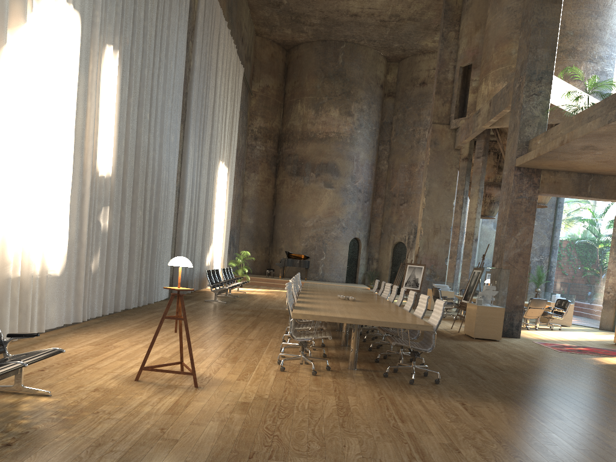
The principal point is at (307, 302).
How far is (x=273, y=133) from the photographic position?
26.2m

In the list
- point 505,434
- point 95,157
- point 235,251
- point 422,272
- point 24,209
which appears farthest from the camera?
point 235,251

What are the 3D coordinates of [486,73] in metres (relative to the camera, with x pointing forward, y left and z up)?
(16.00, -5.40, 6.92)

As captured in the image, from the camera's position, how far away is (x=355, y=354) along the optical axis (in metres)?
6.86

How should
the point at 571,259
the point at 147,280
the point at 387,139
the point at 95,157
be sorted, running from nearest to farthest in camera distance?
the point at 95,157 → the point at 147,280 → the point at 387,139 → the point at 571,259

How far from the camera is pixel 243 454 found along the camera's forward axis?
365 cm

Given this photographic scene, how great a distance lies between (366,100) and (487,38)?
9.70 m

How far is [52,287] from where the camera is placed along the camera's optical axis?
724 cm

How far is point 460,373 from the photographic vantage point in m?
7.32

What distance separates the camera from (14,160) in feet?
19.6

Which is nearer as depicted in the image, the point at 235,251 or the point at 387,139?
the point at 235,251

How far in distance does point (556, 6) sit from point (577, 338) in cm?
768

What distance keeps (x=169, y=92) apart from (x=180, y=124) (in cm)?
116

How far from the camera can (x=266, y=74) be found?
83.2 feet

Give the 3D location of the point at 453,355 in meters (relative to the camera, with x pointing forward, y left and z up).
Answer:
(8.85, -2.43, -0.88)

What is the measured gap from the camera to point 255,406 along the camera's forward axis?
190 inches

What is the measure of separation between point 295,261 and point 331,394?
18.8 m

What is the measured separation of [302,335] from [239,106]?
55.5 feet

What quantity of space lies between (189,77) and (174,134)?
2.46 metres

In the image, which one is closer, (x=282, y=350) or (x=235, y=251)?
(x=282, y=350)

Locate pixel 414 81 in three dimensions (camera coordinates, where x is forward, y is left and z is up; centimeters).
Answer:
(2546, -511, 1064)

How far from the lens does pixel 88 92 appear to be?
783 cm

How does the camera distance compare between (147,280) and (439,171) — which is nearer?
(147,280)
